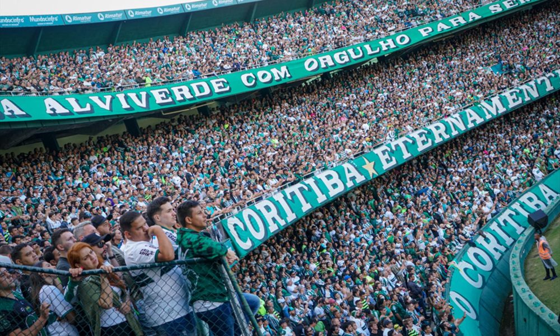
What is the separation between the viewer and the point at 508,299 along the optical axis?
16.2 m

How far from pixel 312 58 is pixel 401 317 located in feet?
52.7

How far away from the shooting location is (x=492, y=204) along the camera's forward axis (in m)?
20.0

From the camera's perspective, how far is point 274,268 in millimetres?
14242

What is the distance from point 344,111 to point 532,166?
29.2ft

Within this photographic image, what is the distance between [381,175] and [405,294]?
8484mm

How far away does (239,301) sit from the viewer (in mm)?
4113

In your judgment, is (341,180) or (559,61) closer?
(341,180)

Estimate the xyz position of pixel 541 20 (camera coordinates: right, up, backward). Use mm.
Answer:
(18138, 10245, -35188)

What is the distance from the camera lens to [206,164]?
18.2 m

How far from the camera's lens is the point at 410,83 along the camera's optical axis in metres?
28.5

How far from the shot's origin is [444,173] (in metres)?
22.8

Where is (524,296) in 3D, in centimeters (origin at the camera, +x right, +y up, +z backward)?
(608, -320, -1261)

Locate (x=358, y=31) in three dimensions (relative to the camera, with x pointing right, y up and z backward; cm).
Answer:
(458, 794, -2950)

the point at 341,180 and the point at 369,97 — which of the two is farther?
the point at 369,97

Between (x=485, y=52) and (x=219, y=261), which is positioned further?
(x=485, y=52)

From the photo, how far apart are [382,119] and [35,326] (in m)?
21.7

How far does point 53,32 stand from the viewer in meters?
22.7

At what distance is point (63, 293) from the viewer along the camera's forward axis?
170 inches

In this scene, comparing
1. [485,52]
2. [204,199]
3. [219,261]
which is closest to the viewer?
[219,261]

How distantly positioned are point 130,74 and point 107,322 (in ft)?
58.5

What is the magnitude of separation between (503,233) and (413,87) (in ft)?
39.7

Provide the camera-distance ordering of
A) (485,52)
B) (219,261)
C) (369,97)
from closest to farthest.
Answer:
(219,261) < (369,97) < (485,52)
